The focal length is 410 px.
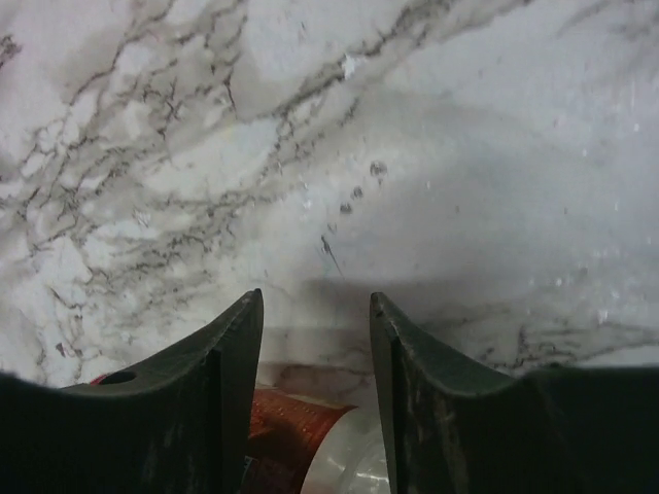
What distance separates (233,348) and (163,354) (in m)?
0.019

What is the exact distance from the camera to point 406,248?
0.144 meters

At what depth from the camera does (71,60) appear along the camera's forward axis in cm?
19.7

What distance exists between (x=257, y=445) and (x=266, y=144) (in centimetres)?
10.9

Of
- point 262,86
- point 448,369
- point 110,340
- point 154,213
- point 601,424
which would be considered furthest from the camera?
point 110,340

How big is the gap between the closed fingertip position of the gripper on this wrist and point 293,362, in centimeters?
3.9

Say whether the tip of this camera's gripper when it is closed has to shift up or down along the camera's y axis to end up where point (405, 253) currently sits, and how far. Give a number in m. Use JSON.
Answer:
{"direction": "up", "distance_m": 0.018}

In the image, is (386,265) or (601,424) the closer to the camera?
(601,424)

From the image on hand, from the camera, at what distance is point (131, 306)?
20.9 cm

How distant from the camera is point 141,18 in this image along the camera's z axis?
0.573ft

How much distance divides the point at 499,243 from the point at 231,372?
0.092 meters

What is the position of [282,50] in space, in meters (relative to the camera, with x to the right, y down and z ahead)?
(-0.019, -0.075, 0.151)

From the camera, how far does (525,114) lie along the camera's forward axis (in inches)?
4.80

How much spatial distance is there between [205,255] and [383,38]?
0.378ft

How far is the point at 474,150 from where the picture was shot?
130mm

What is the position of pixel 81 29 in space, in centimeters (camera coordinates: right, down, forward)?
(-12.0, -10.6, 19.1)

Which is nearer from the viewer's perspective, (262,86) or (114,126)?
(262,86)

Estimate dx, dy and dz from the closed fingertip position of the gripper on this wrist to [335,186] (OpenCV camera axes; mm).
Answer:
(7, -43, 2)

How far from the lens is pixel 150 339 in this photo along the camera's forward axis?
0.681 ft

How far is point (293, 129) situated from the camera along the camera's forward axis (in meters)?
0.154

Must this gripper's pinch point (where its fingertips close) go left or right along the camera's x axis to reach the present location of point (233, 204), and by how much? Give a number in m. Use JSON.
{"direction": "left", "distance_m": 0.036}

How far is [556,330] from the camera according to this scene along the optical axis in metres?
0.129

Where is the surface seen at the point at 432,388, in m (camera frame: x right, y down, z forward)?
(0.016, 0.022, 0.063)

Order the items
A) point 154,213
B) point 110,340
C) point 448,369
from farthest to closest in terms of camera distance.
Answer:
point 110,340
point 154,213
point 448,369

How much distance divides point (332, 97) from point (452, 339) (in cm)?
9.7

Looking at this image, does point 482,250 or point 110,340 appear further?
point 110,340

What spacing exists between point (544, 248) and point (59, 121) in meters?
0.234
